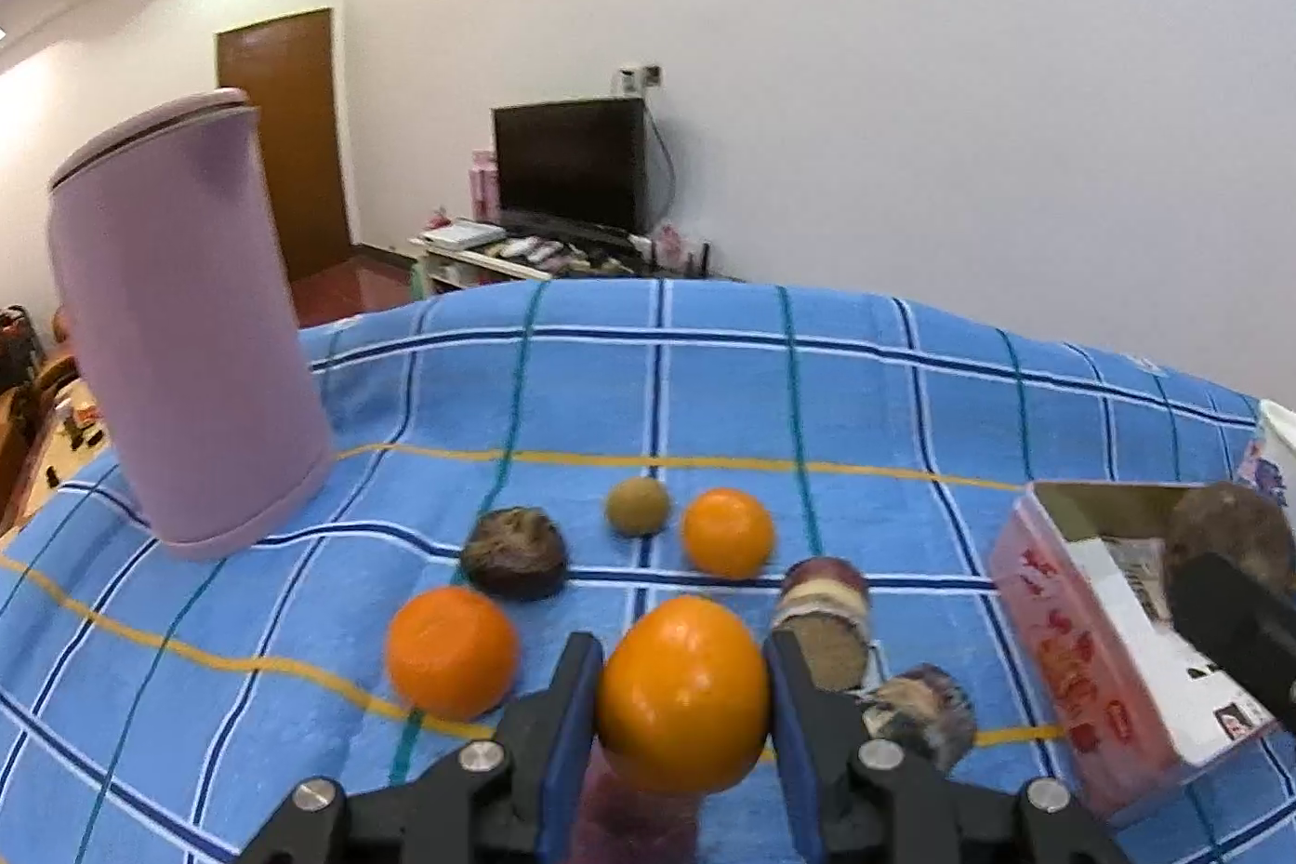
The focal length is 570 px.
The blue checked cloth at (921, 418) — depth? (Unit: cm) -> 31.8
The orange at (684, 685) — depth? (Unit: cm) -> 9.8
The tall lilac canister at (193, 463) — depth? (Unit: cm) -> 20.6
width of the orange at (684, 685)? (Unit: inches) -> 1.3
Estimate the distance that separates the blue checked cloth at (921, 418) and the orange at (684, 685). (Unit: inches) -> 10.9
